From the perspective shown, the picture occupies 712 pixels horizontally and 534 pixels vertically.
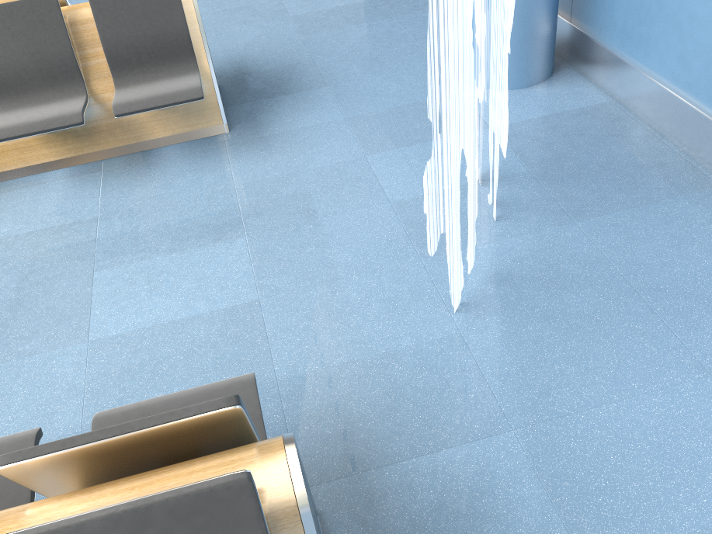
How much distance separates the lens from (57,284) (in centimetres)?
323

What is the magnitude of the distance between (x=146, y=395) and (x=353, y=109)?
93.0 inches

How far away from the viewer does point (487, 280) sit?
9.59 ft

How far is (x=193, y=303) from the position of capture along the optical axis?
301 centimetres

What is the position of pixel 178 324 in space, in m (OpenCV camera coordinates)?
(-0.75, 0.24, 2.92)

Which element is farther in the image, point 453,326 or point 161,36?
point 161,36

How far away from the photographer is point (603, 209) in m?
3.22

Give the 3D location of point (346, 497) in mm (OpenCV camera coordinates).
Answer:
(-30, 736, 2191)

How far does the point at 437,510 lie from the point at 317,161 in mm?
2226

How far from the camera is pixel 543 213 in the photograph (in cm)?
325

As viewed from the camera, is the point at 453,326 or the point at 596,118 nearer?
the point at 453,326

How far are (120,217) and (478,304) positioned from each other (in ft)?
6.43

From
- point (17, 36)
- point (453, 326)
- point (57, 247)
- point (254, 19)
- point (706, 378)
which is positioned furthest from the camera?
point (254, 19)

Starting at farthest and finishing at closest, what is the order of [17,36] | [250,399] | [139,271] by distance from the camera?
[17,36] > [139,271] > [250,399]

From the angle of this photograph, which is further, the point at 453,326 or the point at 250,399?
the point at 453,326

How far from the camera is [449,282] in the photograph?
2.64 meters

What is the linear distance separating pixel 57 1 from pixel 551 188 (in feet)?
9.33

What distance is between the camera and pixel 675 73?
3487 mm

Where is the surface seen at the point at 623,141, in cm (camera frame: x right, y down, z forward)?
(141, -66, 366)

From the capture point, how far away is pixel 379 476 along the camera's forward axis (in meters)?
2.24

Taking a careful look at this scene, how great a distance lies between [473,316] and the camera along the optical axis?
2.77 meters

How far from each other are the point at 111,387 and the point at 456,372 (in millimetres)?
1337

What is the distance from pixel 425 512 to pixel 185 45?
3013mm
